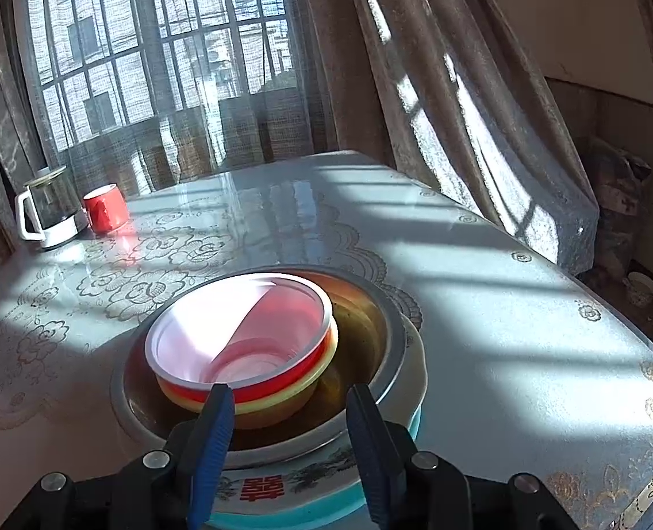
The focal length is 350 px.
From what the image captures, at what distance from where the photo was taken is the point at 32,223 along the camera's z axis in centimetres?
57.5

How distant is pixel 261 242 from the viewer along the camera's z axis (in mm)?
492

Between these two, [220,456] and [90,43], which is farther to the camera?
[90,43]

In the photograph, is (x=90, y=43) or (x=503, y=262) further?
(x=90, y=43)

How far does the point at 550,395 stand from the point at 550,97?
4.025 feet

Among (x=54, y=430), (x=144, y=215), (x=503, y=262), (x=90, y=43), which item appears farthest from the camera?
(x=90, y=43)

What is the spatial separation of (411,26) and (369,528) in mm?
1096

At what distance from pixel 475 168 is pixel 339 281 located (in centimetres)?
88.9

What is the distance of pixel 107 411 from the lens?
9.45 inches

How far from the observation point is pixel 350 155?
35.61 inches

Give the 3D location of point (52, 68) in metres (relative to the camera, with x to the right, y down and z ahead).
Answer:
(-1.026, -0.814, 0.905)

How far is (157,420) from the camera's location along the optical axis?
0.509 ft

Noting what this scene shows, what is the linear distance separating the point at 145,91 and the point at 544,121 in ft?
4.722

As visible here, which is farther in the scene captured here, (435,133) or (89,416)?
(435,133)

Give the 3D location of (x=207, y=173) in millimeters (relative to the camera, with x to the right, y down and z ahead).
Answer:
(-401, -322, 1136)

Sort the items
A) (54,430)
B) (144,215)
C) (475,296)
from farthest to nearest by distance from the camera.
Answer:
(144,215) > (475,296) > (54,430)

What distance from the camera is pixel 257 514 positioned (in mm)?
121

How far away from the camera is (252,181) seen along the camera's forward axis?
0.782 meters

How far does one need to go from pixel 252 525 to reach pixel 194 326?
0.142 m

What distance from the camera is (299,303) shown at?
23.9cm

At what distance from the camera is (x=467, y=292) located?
34.3cm

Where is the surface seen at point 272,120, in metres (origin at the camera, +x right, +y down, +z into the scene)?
(-0.175, -0.496, 1.129)

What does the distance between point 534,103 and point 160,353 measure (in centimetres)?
136.3
